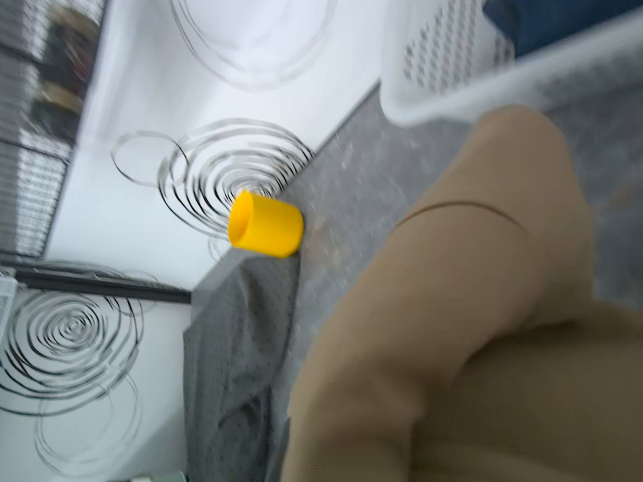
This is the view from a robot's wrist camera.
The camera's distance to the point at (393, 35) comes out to 30 centimetres.
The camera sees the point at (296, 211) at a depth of 52 centimetres.
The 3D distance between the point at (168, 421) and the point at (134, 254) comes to 38 centimetres.
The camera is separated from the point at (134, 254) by 77 centimetres.
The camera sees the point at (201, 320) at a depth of 77 centimetres.
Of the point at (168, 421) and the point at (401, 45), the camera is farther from the point at (168, 421).
